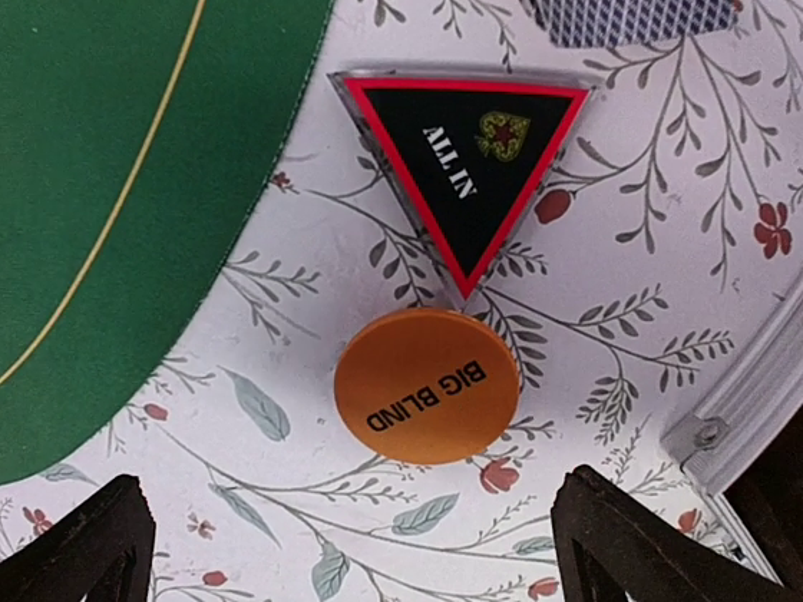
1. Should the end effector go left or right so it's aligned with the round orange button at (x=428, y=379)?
Right.
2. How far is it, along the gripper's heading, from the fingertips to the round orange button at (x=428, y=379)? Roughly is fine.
0.03 m.
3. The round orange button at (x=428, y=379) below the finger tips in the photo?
No.
